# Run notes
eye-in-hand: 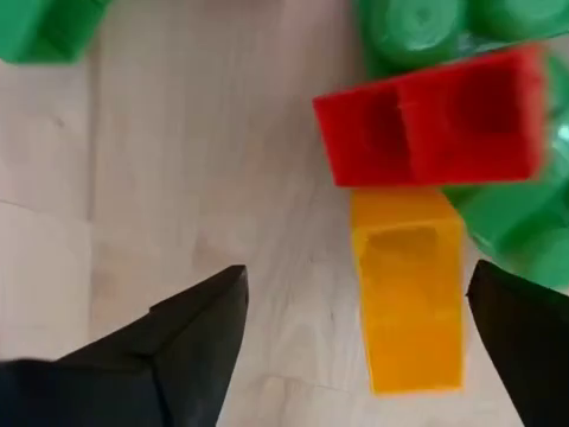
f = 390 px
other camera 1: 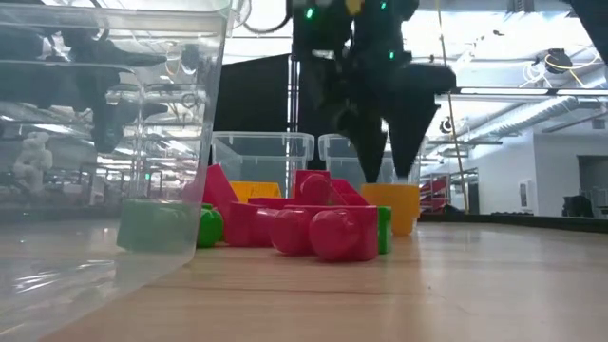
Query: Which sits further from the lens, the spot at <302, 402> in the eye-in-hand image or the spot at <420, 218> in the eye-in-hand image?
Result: spot at <302, 402> in the eye-in-hand image
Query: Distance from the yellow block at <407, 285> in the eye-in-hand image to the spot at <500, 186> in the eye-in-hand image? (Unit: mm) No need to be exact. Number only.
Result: 53
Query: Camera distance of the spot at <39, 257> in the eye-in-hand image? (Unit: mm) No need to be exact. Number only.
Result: 187
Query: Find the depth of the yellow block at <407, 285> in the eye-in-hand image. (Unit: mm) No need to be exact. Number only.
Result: 103
